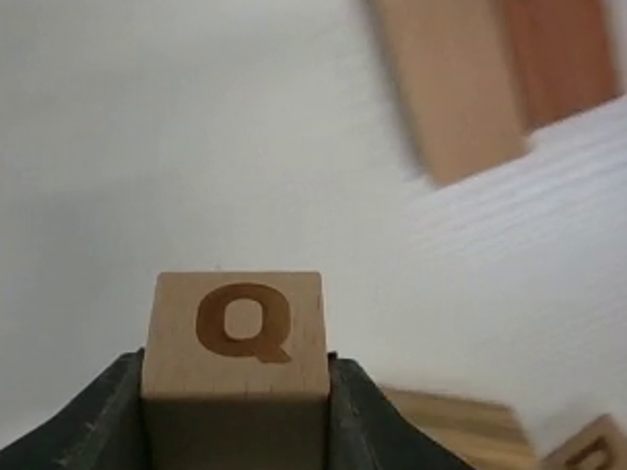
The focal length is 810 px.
Prompt: Report the depth value at point (316, 314). Give it in millimetres.
Response: 137

Prompt: How far do you reckon point (316, 314) is from point (279, 122), in millimetres?
Response: 114

Prompt: Let me know the depth of point (143, 271). Give it in millimetres.
Response: 254

Prompt: Checking: how far is point (526, 405) from point (19, 250), in millimetres?
Response: 182

Prompt: Let me know the depth of point (366, 277). Give it in millimetres.
Response: 263

Prompt: I want to know how far point (279, 122) is from the camera. Give it in millimetres.
Response: 240

Prompt: Need depth of point (19, 250) from the camera. Give it in millimetres.
Response: 247

Prompt: Let me know the depth of point (442, 417). Give it in millimetres.
Response: 272

